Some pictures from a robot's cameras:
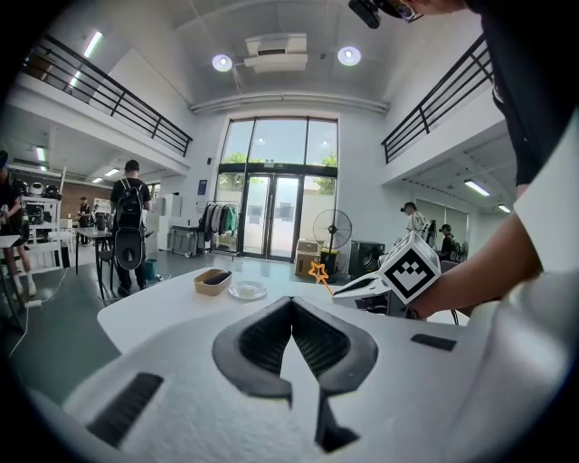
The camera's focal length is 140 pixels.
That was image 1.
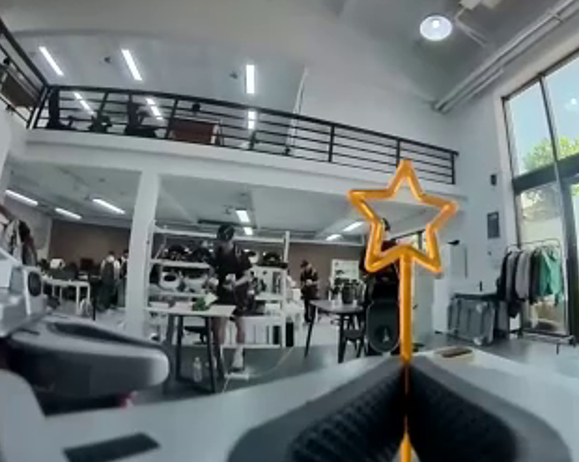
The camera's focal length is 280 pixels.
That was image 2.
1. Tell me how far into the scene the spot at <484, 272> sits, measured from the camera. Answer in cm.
424
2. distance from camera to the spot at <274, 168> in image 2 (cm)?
465
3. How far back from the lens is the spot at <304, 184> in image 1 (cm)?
385
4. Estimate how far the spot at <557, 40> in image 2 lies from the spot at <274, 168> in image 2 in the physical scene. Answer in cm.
514
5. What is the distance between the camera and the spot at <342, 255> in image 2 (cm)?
823
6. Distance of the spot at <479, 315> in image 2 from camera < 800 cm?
Yes.
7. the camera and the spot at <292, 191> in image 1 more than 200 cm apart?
Yes.
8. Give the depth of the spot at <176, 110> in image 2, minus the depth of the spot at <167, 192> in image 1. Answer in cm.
147
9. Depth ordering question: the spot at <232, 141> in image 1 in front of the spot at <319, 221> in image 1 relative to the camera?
No.
